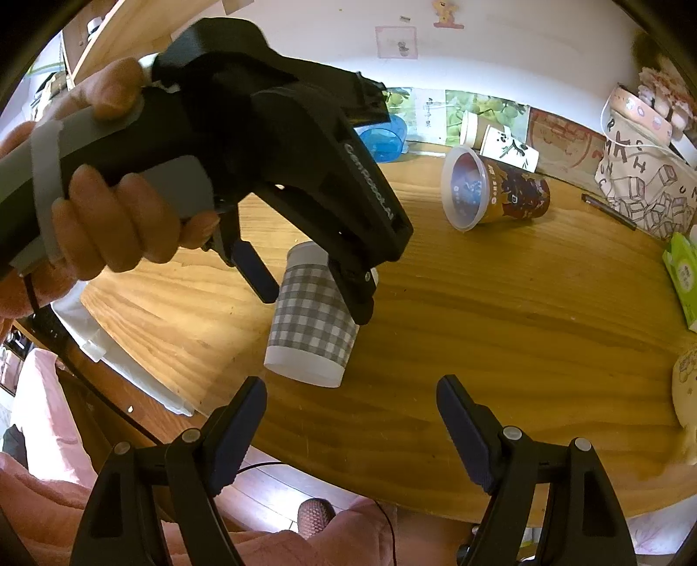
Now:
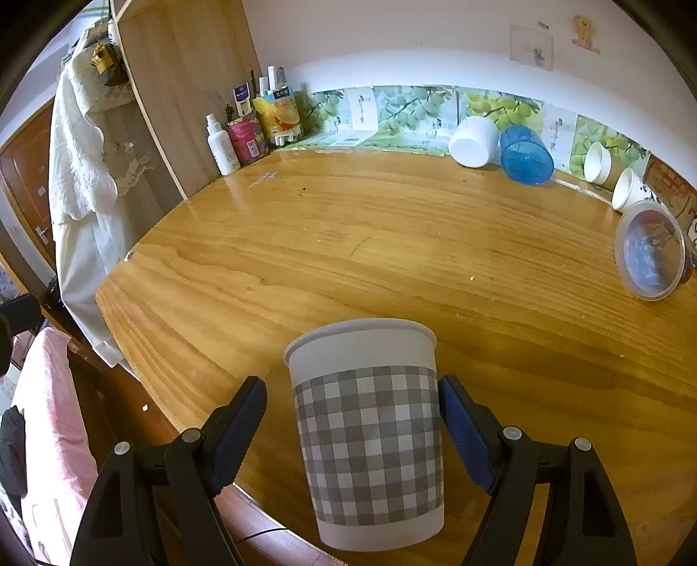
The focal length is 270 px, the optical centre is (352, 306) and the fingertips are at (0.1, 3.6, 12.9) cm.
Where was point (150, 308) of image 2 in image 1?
[134, 303]
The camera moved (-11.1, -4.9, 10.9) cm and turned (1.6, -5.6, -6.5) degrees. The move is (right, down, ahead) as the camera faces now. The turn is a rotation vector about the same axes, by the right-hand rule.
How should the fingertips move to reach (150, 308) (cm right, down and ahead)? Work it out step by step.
Match in image 1: (134, 303)
Lens distortion: too large to triangulate
Depth: about 23.6 cm
Right of the camera: about -22.3 cm
Down from the camera: about 0.2 cm
From the fingertips = (right, down, depth) - fingertips = (-22.3, 0.2, 23.6) - (0.1, 3.6, 12.9) = (-22.4, -3.4, 10.7) cm
Is that point where the fingertips would close? no
